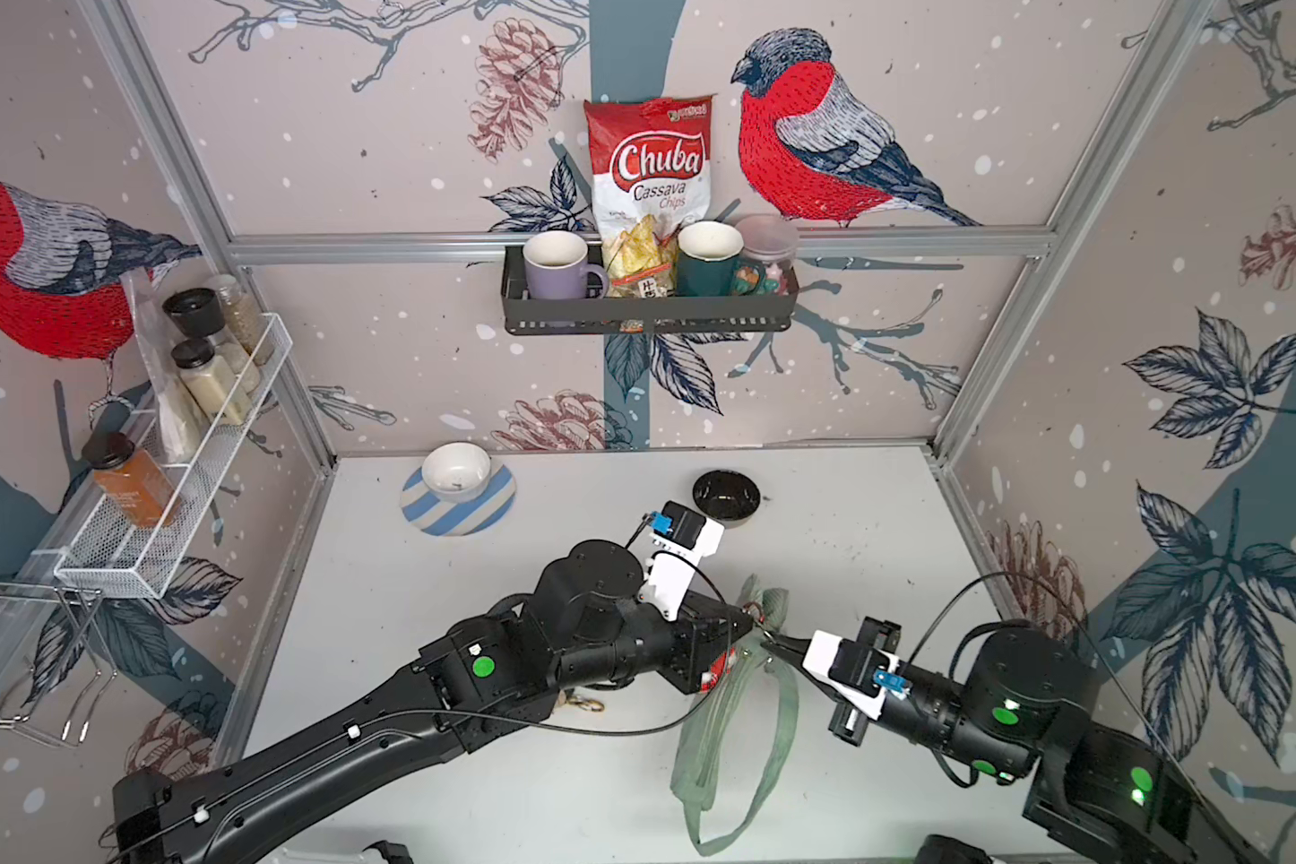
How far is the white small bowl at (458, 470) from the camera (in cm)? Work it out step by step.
Actual size: about 12.2 cm
Opposite edges: (423, 470), (493, 470)
Apparent size = 493 - 423 = 70 px
Focal length: about 650 px
Depth = focal length * actual size / apparent size = 650 * 12.2 / 70 = 113.3 cm
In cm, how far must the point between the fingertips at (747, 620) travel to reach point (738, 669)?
5.9
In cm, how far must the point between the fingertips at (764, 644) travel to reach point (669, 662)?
9.9
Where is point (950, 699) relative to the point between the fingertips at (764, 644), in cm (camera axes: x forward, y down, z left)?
-8.9, 2.2, -11.8
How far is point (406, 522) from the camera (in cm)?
112.7
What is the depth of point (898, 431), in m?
1.27
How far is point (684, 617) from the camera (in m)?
0.52
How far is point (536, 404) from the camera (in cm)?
121.6
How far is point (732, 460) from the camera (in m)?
1.22
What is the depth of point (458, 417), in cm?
122.0
